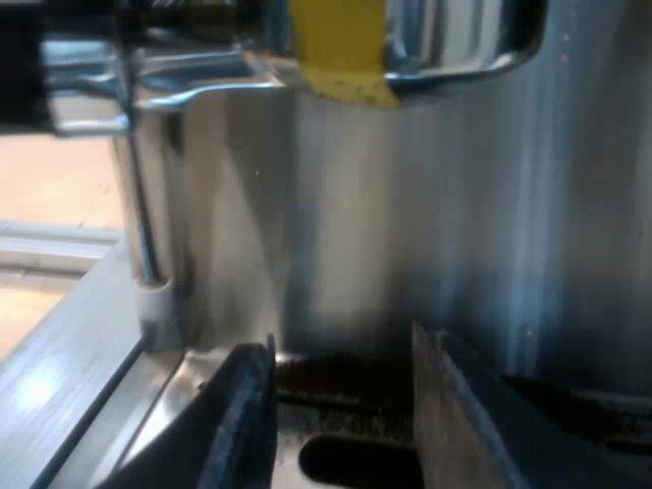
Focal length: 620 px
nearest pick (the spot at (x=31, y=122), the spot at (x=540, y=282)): the spot at (x=31, y=122)
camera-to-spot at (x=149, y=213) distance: 21.2 centimetres
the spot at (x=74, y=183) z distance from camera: 51.5 centimetres
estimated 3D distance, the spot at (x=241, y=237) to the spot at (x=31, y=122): 11.2 centimetres
